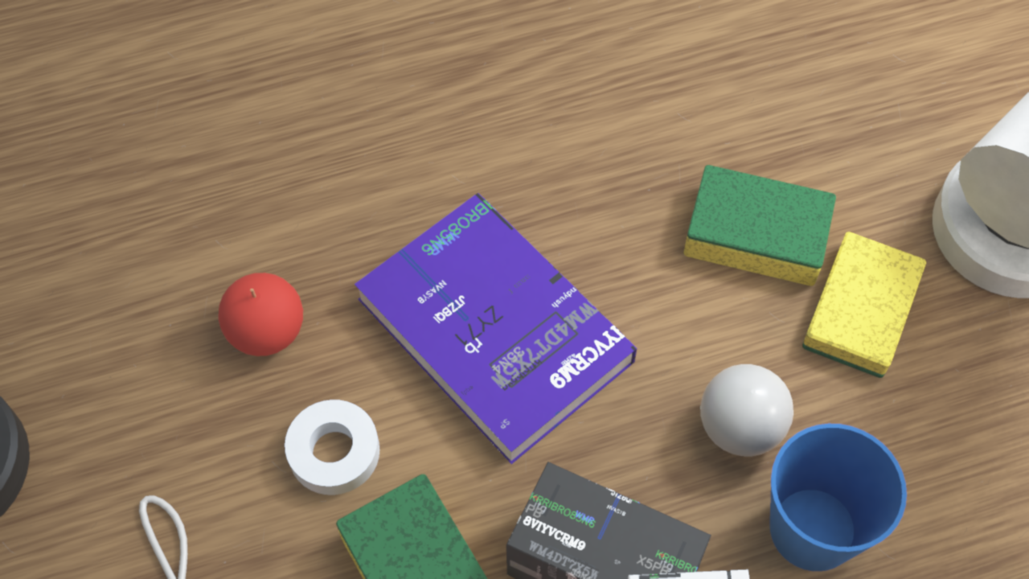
Input: Work out how far the spot at pixel (430, 353) is from the camera's viewpoint.
Output: 1031 millimeters from the camera.
Input: Which is further off, the spot at pixel (178, 310) or the box near (596, 534)?
Output: The spot at pixel (178, 310), it's more distant.
Input: how far the sponge near (864, 305) from the spot at pixel (430, 353)
Output: About 333 millimeters, straight-line.
Input: Please tell me the depth of the sponge near (864, 305) as seen from the camera.
Output: Its depth is about 1049 millimeters.
Input: How far from the ball near (747, 410) is the cup near (834, 495)?
Output: Approximately 99 millimeters.
Input: Estimate the camera's range to the cup near (834, 495).
Output: About 998 millimeters from the camera.
